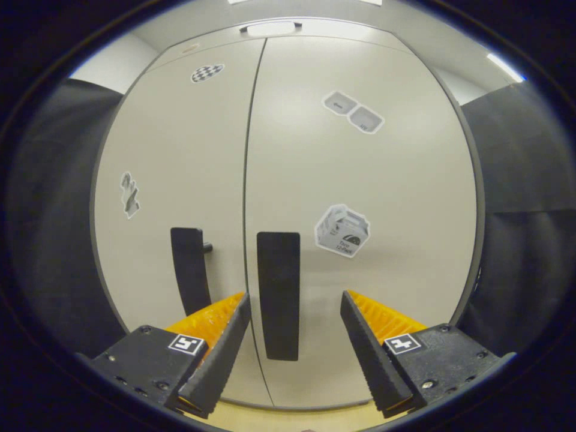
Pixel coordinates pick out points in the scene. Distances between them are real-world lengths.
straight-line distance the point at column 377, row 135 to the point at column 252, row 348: 12.4 inches
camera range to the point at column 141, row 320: 8.4 inches
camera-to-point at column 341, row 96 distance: 6.8 inches
